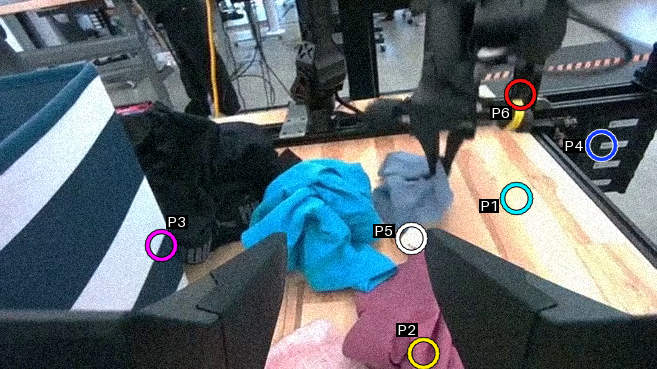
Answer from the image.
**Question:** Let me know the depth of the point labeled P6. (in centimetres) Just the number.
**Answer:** 57.0

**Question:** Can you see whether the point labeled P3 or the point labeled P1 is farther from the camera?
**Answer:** point labeled P1

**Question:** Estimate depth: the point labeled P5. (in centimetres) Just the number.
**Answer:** 41.1

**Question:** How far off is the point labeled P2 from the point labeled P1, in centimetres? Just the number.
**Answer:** 29.2

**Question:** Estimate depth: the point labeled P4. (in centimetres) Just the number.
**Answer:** 60.5

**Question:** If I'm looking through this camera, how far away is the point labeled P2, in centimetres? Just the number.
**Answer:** 24.5

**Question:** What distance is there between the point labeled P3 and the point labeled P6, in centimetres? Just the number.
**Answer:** 59.5

